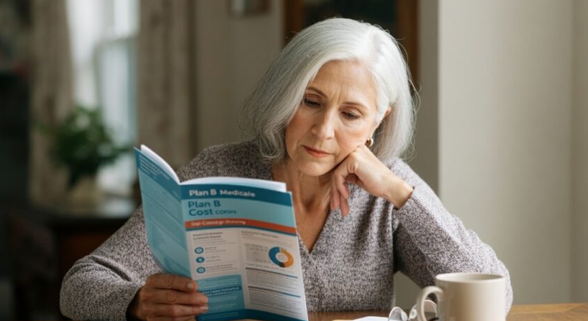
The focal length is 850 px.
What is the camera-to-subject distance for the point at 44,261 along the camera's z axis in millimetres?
3455

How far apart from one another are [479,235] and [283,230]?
4.07 ft

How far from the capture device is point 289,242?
1249 mm

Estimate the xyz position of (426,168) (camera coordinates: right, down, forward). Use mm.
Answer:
(380, 23, 2419)

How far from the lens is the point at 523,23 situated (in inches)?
92.4

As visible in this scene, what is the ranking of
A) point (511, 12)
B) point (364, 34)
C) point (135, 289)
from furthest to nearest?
point (511, 12)
point (364, 34)
point (135, 289)

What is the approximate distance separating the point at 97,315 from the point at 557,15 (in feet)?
5.10

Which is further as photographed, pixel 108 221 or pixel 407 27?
pixel 108 221

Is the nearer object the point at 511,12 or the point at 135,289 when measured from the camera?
the point at 135,289

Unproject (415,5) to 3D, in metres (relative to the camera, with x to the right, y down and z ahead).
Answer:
(0.35, -0.45, 2.45)

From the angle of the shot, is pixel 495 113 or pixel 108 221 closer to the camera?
pixel 495 113

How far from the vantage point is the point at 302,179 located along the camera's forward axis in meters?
1.79

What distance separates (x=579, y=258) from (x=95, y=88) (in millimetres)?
3742

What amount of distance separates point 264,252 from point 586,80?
1374 mm

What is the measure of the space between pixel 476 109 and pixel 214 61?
207 centimetres

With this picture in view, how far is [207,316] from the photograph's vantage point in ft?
4.46

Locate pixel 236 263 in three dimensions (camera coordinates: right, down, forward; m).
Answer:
(-0.09, 0.16, 1.31)

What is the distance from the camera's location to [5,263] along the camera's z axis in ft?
19.0

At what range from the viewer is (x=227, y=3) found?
4177mm

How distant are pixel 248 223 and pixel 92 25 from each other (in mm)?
4339

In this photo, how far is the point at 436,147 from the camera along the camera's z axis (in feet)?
7.68

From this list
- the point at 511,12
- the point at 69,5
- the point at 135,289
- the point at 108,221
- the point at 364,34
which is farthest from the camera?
the point at 69,5

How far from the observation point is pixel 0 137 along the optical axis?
5.77 m
